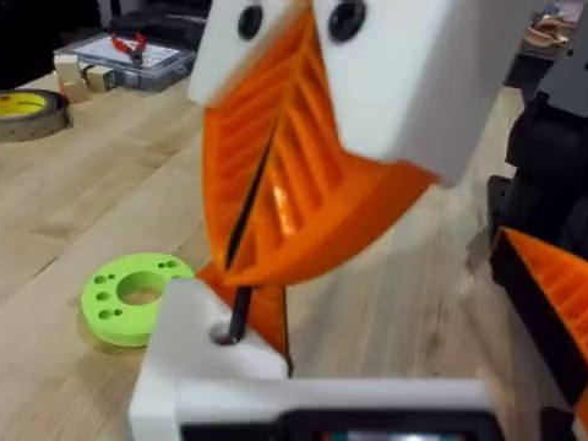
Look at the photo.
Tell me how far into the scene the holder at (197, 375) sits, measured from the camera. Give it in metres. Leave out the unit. 0.103
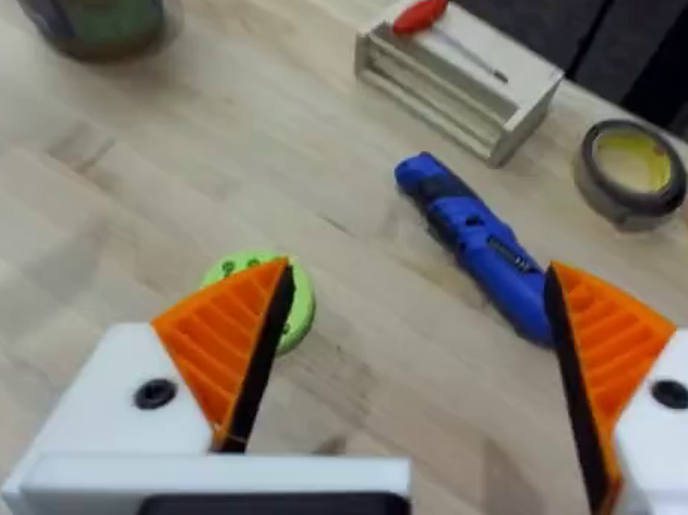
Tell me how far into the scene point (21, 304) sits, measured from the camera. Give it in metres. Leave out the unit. 0.449
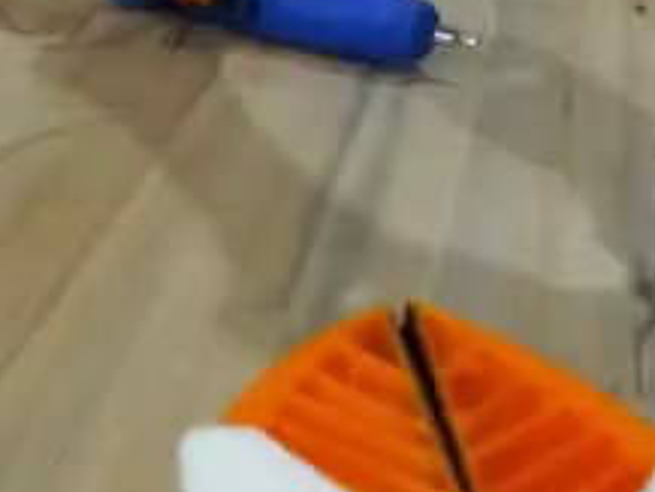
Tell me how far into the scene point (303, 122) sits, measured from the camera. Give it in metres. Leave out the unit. 0.604
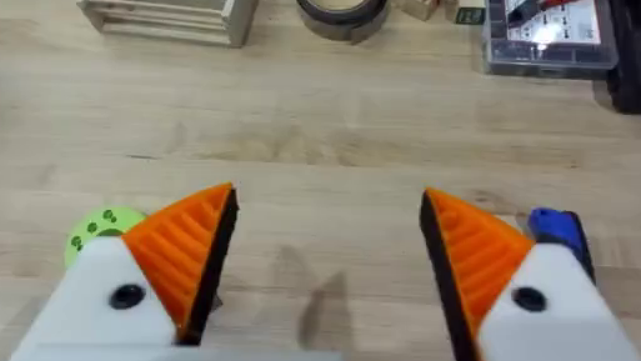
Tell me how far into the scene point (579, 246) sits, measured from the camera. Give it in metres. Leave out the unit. 0.406
